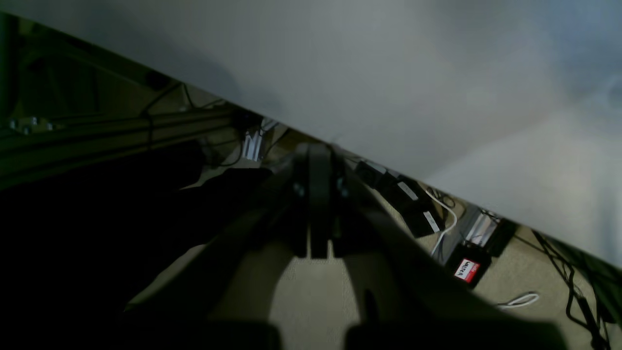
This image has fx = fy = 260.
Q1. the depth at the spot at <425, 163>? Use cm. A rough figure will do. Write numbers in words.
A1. seventeen centimetres

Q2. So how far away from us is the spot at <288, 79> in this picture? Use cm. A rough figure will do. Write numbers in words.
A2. eighteen centimetres

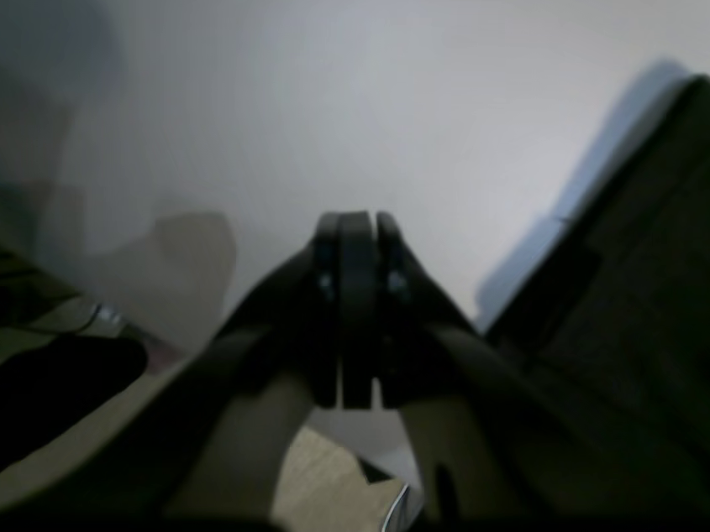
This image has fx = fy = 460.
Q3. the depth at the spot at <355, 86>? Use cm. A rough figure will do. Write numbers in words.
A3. twenty-two centimetres

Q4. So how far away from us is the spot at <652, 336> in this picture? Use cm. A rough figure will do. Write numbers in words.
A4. twenty-two centimetres

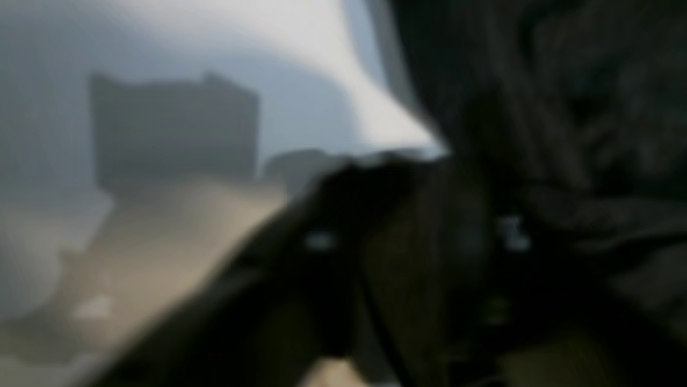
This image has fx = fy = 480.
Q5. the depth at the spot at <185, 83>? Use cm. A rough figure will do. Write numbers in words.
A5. thirteen centimetres

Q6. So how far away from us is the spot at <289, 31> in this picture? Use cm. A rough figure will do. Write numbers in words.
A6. twelve centimetres

